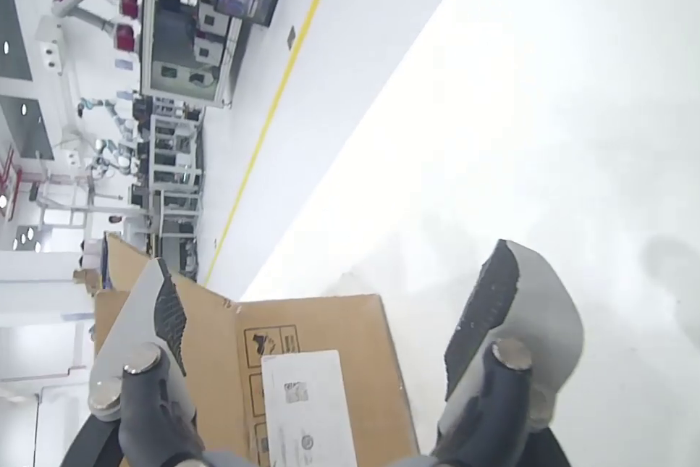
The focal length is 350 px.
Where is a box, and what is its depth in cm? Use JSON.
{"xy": [229, 338], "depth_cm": 28.8}
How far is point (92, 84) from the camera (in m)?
6.068
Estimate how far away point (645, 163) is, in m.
0.164
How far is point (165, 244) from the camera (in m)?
5.381
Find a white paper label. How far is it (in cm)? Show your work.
Location: (309, 431)
Opposite edges: (267, 422), (348, 413)
Size in pixels = √((348 − 267)² + (422 − 413)²) = 81 px
Real size ≈ 7.2 cm
Depth = focal length × real size / size in pixels = 350 × 7.2 / 81 = 31.1 cm
